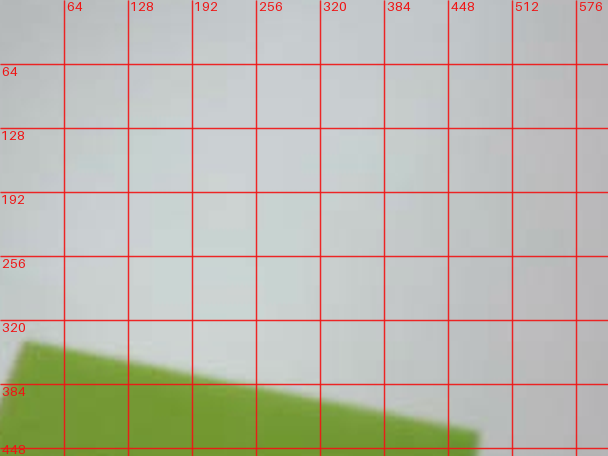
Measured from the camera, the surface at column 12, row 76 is 226 millimetres away.
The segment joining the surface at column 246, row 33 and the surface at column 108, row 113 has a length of 35 millimetres.
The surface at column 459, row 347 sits 194 millimetres from the camera.
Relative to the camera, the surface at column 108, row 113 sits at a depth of 221 millimetres.
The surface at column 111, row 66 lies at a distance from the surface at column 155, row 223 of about 40 millimetres.
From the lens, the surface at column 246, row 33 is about 233 millimetres away.
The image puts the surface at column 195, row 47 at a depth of 230 millimetres.
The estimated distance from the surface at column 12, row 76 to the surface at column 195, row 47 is 39 millimetres.
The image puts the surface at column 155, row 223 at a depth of 207 millimetres.
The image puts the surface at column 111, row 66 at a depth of 227 millimetres.
